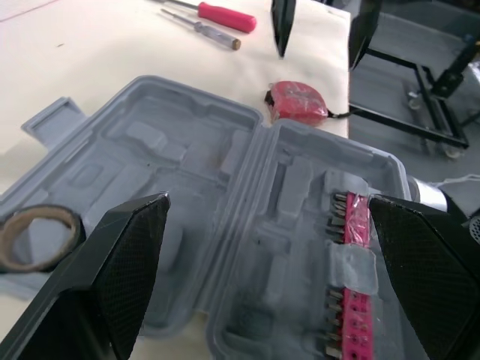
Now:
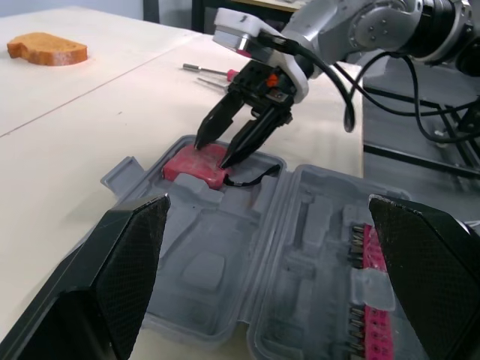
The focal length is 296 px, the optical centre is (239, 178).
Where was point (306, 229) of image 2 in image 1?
[282, 196]
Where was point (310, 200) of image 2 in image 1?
[288, 161]
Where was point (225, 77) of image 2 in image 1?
[195, 12]
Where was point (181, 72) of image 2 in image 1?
[142, 1]
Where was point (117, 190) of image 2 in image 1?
[47, 141]
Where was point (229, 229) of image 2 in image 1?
[190, 193]
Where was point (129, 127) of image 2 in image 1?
[72, 62]
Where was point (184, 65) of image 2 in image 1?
out of view
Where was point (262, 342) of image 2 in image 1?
[223, 337]
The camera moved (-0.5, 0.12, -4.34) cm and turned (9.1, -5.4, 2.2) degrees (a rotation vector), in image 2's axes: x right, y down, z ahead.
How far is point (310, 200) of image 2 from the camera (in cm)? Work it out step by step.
In image 1: (288, 161)
Lens distortion: small
Corrected for the turn = (288, 161) rotated by (-9.1, 5.4, -2.2) degrees = (318, 206)
Shift in x = 318 - 310 = 8 px, too small to triangulate
Depth ≈ 27.1 cm
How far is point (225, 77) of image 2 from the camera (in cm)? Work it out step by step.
In image 1: (195, 12)
Lens distortion: small
Corrected for the turn = (195, 12) rotated by (-9.1, 5.4, -2.2) degrees = (220, 72)
Shift in x = 220 - 225 = -5 px, too small to triangulate
Depth ≈ 51.5 cm
